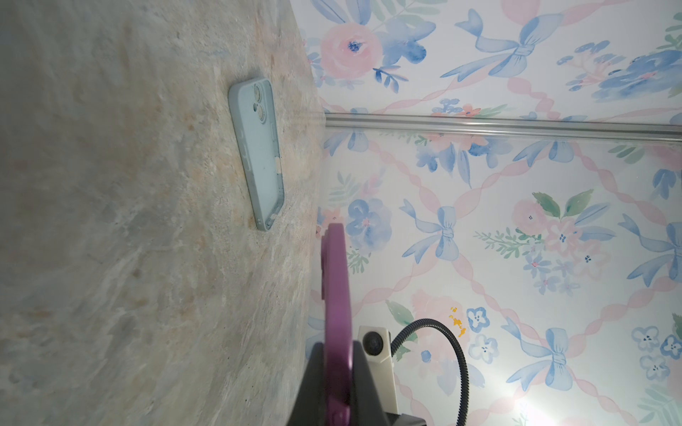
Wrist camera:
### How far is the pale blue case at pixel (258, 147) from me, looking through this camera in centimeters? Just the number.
26.4

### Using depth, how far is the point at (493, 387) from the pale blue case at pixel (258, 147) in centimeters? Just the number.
79.2

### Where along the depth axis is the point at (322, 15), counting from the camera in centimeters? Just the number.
38.8

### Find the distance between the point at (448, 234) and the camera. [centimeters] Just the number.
67.2

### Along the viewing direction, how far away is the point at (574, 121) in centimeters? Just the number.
63.2

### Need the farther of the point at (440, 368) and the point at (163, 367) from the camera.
point at (440, 368)

